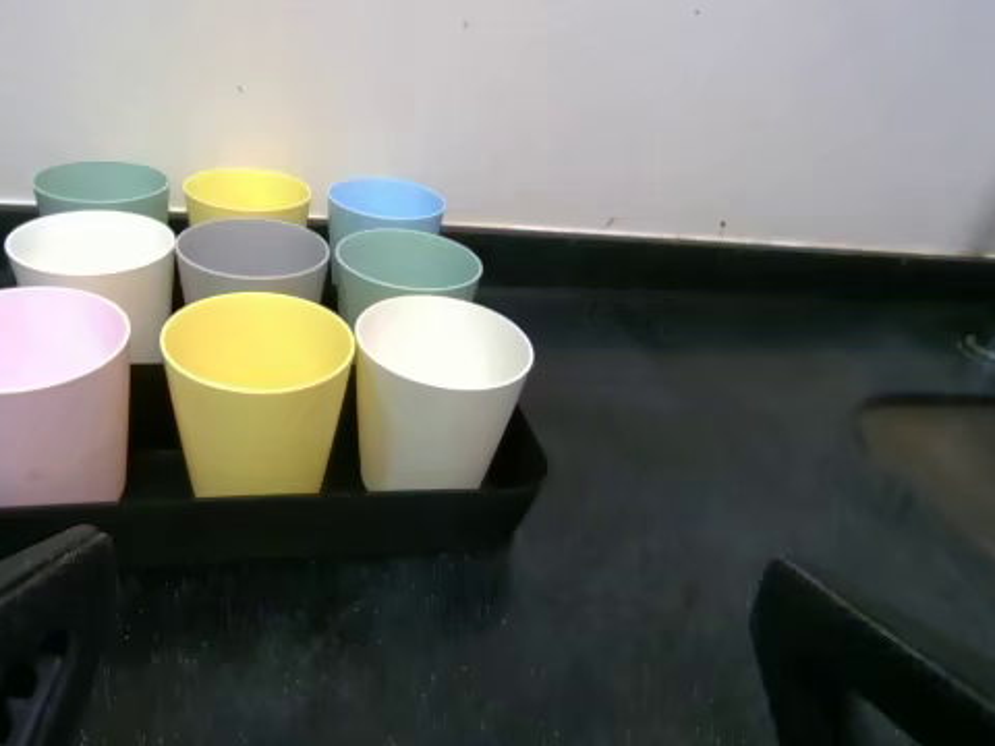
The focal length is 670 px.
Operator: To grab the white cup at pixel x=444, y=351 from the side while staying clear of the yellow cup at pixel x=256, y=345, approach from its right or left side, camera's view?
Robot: right
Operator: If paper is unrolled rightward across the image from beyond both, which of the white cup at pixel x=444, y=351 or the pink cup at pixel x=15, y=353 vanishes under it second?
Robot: the white cup
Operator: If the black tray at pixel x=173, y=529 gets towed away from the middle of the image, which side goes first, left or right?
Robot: left
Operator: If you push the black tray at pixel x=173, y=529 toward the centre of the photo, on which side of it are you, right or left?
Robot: left
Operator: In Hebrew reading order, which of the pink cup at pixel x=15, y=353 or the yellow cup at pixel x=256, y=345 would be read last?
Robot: the pink cup
